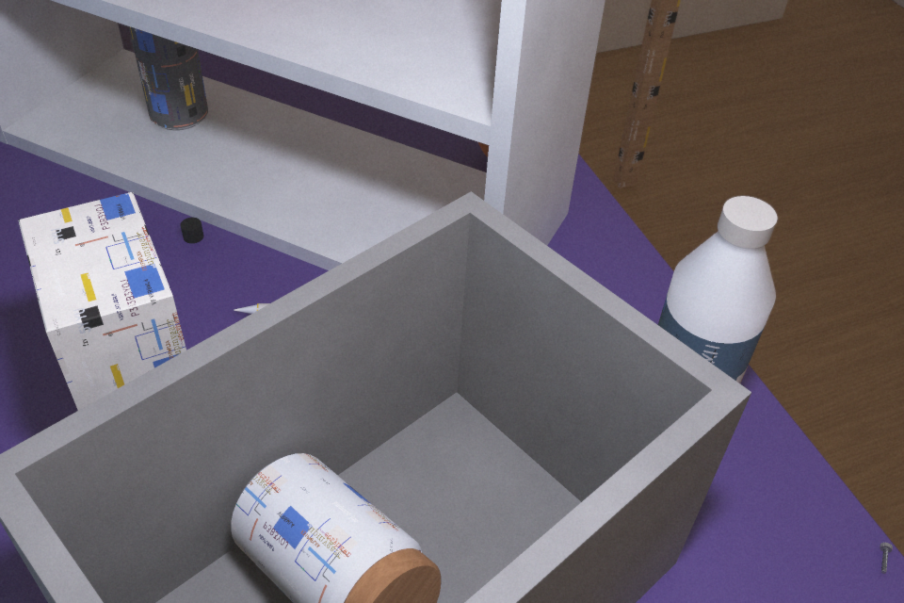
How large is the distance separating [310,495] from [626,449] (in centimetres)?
18.1

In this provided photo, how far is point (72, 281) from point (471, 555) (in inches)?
11.11

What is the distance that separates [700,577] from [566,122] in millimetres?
330

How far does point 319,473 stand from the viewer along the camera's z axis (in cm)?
52.4

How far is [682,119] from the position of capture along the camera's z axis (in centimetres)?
231.8

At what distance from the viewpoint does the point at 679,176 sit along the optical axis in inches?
84.79

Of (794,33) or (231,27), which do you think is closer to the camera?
(231,27)

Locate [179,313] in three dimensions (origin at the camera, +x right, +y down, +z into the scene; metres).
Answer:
(-0.207, 0.009, 0.699)

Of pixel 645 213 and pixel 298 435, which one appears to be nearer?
pixel 298 435

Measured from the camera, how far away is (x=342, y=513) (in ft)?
1.62

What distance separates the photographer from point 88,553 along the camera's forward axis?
18.35 inches

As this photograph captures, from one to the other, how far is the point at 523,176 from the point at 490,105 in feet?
0.20

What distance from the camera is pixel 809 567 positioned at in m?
0.57

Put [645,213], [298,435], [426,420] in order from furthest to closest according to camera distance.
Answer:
[645,213] → [426,420] → [298,435]

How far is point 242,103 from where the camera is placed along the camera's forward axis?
870mm

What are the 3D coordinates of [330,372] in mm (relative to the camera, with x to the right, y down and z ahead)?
(-70, 41, 527)

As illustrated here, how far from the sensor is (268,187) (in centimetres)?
78.6

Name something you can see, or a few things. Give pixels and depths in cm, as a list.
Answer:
- bolt (885, 550): 57.8 cm
